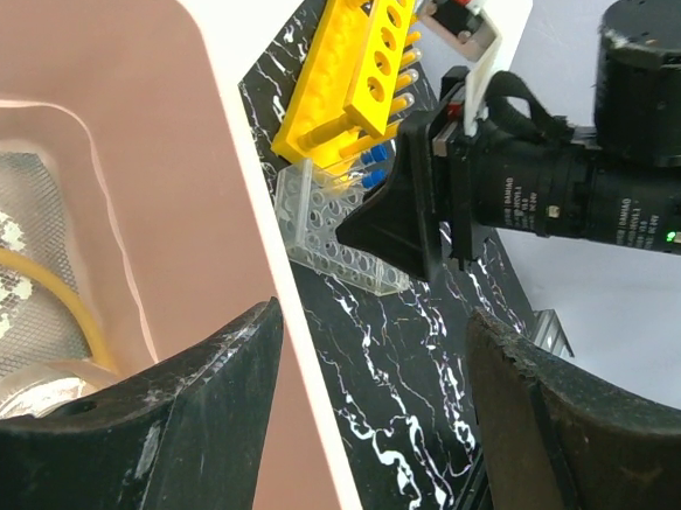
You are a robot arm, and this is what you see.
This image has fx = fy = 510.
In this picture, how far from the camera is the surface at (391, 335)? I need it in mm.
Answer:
~485 mm
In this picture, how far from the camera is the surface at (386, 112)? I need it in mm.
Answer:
~400 mm
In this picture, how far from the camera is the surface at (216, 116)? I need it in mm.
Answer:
~214 mm
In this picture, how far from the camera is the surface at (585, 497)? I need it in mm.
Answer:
~61 mm
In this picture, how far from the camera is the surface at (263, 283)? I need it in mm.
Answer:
~214 mm
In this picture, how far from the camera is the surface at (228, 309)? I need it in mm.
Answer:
~232 mm
